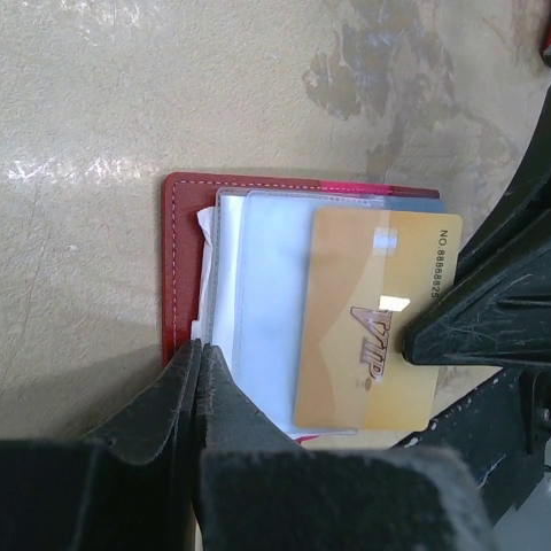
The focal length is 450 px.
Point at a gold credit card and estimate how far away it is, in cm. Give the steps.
Location: (382, 264)
Endpoints: (367, 427), (388, 211)
Apparent size = √((388 - 367)² + (427 - 211)²) = 217 px
True size ≈ 7.8 cm
Depth = focal length · true size / apparent size = 450 · 7.8 / 217 = 16.2 cm
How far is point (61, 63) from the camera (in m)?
0.119
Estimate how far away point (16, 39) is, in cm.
11.2
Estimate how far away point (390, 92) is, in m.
0.213
